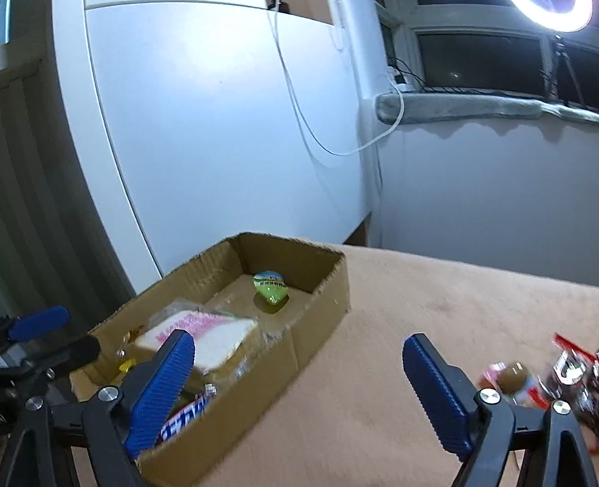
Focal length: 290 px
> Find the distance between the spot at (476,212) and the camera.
63.1 centimeters
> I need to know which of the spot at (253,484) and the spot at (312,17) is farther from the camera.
The spot at (312,17)
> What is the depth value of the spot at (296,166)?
49.9 centimeters
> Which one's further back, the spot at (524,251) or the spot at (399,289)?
The spot at (524,251)
